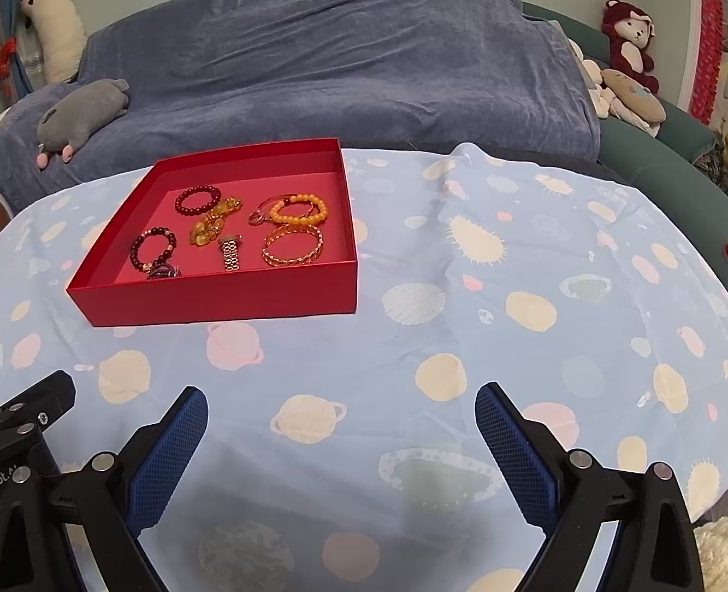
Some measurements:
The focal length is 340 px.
In this image, the depth of the light blue planet-print cloth at column 504, row 311 is roughly 258 mm.
Between the light blue planet-print cloth at column 504, row 311 and the gold watch at column 230, row 252, the distance is 242 mm.
The straight-line distance between the shallow red box at column 226, row 304 and the point at column 430, row 205 is 239 mm.
The gold watch at column 230, row 252 is at a depth of 289 mm.
